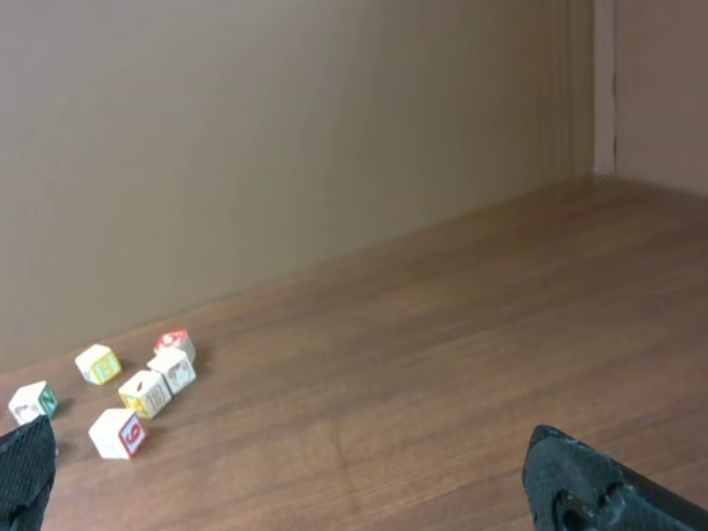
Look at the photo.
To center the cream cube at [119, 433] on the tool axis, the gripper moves 14.1 cm left and 21.6 cm down.
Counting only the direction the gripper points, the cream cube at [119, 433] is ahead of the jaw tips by 23.3 cm.
